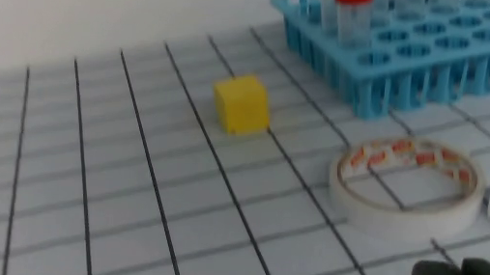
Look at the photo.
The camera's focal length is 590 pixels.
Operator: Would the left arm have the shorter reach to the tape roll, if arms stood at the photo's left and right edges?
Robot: no
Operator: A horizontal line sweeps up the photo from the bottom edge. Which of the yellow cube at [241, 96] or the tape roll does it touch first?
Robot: the tape roll
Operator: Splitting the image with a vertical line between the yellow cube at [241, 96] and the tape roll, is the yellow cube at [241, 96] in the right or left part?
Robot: left
